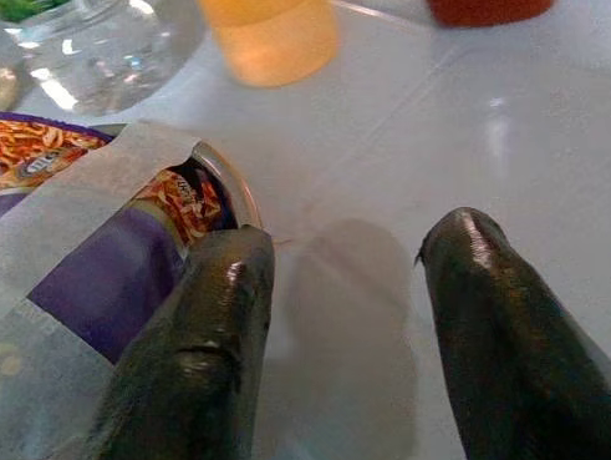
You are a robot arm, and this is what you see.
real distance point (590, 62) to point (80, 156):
17.0cm
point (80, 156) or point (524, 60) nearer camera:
Point (80, 156)
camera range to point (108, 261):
12.2cm
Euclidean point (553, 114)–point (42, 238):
15.2cm
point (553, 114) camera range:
15.8cm
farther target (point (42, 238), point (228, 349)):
Point (42, 238)
